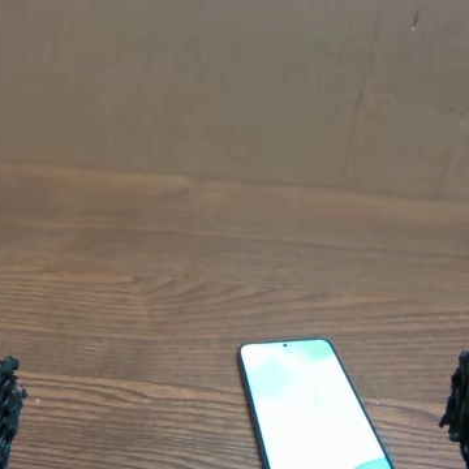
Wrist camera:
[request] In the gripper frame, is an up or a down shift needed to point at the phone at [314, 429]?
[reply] To aim directly at the phone at [314, 429], the end effector must shift, in its own frame, down.
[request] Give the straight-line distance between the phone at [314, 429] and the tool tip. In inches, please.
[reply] The fingertips are 8.0 in from the phone at [314, 429].
